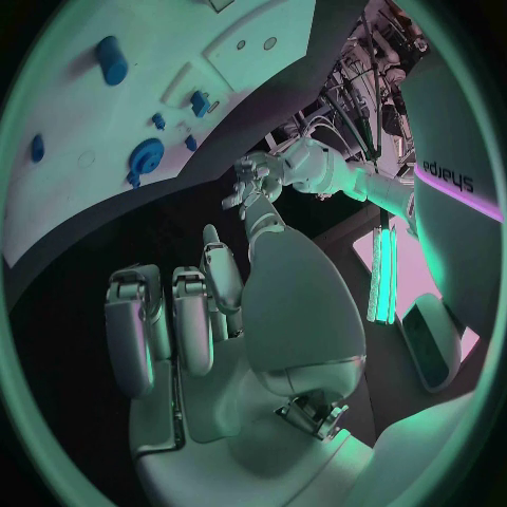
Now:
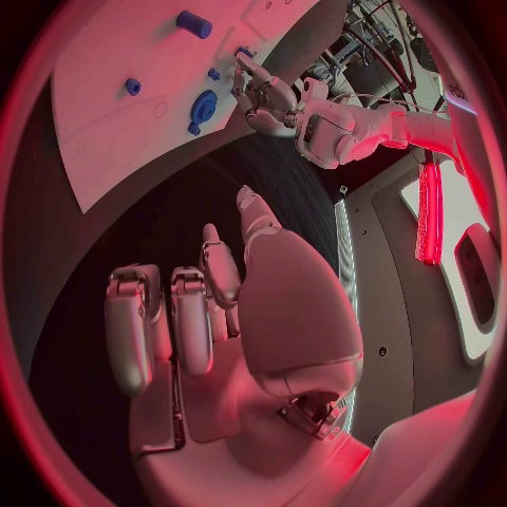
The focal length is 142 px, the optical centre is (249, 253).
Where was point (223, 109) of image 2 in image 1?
[173, 159]
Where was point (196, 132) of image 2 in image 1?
[137, 182]
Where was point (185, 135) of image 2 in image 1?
[123, 185]
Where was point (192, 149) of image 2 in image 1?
[136, 195]
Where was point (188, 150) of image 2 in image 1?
[131, 197]
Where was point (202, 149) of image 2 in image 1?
[149, 195]
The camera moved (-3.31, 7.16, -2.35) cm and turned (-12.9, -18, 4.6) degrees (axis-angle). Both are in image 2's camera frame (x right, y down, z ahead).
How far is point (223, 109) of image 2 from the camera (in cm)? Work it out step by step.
Match in image 1: (173, 159)
Lens distortion: too large to triangulate
Depth ~ 28.0 cm
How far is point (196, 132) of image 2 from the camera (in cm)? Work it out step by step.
Match in image 1: (137, 182)
Lens distortion: too large to triangulate
Depth ~ 24.0 cm
